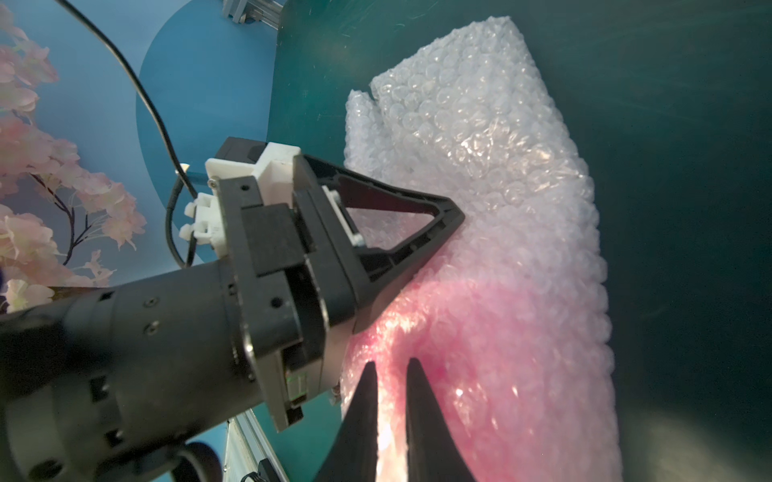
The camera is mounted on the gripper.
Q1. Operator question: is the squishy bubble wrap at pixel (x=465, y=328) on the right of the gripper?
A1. Yes.

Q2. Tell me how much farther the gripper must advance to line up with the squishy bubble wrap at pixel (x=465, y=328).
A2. In the pointing direction, the distance still to close between the jaws and the squishy bubble wrap at pixel (x=465, y=328) is 17 millimeters.

